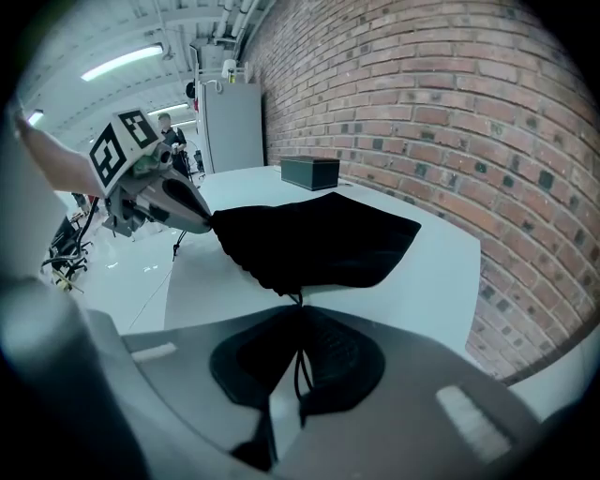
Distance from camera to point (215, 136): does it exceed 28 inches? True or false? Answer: True
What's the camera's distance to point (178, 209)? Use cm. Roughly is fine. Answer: 14 centimetres
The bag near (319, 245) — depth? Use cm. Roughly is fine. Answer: 20 centimetres
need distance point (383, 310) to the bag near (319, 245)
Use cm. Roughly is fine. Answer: 11 centimetres
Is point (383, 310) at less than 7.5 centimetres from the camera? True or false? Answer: False
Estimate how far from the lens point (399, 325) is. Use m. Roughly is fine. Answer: 0.10 metres
